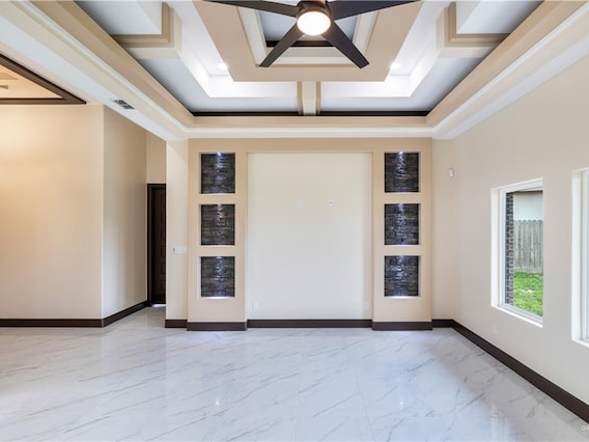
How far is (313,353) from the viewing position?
408 centimetres

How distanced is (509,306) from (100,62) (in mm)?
4786

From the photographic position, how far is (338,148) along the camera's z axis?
498cm

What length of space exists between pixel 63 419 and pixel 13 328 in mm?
3335

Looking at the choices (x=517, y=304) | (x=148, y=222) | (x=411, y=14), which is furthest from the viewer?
(x=148, y=222)

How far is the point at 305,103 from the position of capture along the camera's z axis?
13.7 ft

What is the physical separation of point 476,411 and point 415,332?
2.09 m

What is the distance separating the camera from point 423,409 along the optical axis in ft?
9.15

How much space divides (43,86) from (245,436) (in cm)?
455

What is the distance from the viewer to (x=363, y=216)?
509cm

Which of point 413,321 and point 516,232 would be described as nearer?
point 516,232

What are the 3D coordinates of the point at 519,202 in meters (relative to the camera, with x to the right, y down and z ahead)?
(2.49, -0.20, 3.62)

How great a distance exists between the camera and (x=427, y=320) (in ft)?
16.1

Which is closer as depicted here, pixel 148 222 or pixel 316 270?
pixel 316 270

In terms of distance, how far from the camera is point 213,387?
3262 millimetres

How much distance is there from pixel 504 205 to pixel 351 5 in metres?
3.06

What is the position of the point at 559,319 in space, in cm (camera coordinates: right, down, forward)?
(229, 85, 281)

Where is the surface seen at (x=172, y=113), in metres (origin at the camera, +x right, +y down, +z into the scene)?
(-1.48, -1.31, 4.18)

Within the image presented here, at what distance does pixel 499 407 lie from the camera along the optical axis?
277 centimetres

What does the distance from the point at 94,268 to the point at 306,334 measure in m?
3.34

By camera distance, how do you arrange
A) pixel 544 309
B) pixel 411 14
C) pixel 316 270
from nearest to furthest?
1. pixel 411 14
2. pixel 544 309
3. pixel 316 270

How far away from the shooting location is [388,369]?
357cm
